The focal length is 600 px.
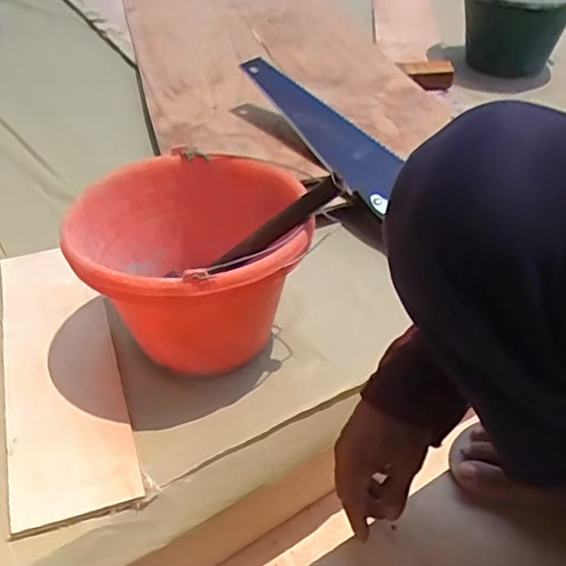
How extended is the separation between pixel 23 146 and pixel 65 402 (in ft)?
2.12

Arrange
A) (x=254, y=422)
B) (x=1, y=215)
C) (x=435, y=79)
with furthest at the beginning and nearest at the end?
(x=435, y=79), (x=1, y=215), (x=254, y=422)

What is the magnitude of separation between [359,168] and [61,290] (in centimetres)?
45.1

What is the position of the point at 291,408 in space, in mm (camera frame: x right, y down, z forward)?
(9, 136, 641)

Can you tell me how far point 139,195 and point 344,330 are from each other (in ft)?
0.92

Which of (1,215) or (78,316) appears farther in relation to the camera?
(1,215)

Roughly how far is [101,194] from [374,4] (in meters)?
1.29

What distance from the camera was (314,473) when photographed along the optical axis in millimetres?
820

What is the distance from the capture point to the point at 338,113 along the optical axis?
3.526 feet

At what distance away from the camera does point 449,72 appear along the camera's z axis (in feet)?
4.05

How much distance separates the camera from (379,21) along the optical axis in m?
1.57

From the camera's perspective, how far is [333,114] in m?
1.06

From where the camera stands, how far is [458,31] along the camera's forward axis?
1.54 metres

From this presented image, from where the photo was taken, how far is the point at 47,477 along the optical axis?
1.857ft

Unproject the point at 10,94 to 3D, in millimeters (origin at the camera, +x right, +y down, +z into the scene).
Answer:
(-526, -360, 1209)

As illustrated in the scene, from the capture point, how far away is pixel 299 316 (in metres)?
0.74

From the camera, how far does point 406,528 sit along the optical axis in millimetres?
542

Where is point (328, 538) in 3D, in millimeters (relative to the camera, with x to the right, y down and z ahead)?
(60, 337, 771)

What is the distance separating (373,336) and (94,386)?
1.056 ft

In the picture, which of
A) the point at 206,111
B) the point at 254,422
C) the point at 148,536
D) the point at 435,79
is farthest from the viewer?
the point at 435,79

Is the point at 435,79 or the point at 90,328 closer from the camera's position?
the point at 90,328

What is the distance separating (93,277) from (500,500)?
1.418 feet

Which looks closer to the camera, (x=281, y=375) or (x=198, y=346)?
(x=198, y=346)
